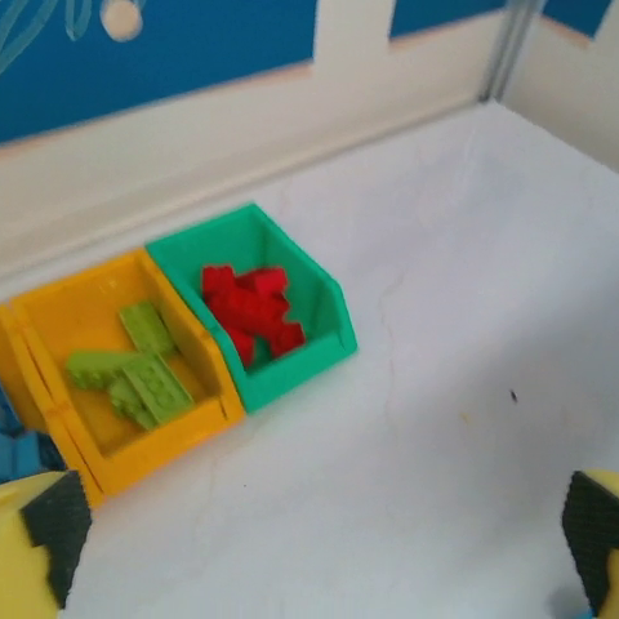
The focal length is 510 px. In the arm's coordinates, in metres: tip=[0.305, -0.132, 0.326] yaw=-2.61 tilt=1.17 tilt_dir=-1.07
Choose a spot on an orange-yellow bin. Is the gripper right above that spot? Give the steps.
Orange-yellow bin: at (30, 338)
Going straight down, the gripper lands: below the picture
Gap right in the picture ≈ -0.211 m
Gap up in the picture ≈ 0.206 m
Picture right, in the arm's axes = (cos(yaw), sin(yaw)) = (cos(-2.61), sin(-2.61)) = (-0.862, -0.507)
Picture up, in the arm's axes = (-sin(yaw), cos(yaw)) = (0.507, -0.862)
Move = gap right × picture right + gap up × picture up = -0.211 × (-0.862, -0.507) + 0.206 × (0.507, -0.862) = (0.286, -0.071) m
Target = tip + move = (0.305, -0.132) + (0.286, -0.071) = (0.591, -0.203) m
Distance to move = √(0.286² + (-0.071)²) = 0.295 m
Lined up (within 0.02 m)? 0.295 ≥ 0.02, so no
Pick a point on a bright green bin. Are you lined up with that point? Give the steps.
Bright green bin: at (326, 338)
Going straight down, the gripper lands: below the picture
Gap right in the picture ≈ 0.024 m
Gap up in the picture ≈ 0.246 m
Picture right, in the arm's axes = (cos(yaw), sin(yaw)) = (cos(-2.61), sin(-2.61)) = (-0.862, -0.507)
Picture up, in the arm's axes = (-sin(yaw), cos(yaw)) = (0.507, -0.862)
Move = gap right × picture right + gap up × picture up = 0.024 × (-0.862, -0.507) + 0.246 × (0.507, -0.862) = (0.104, -0.224) m
Target = tip + move = (0.305, -0.132) + (0.104, -0.224) = (0.409, -0.356) m
Distance to move = √(0.104² + (-0.224)²) = 0.247 m
Lined up (within 0.02 m)? 0.247 ≥ 0.02, so no
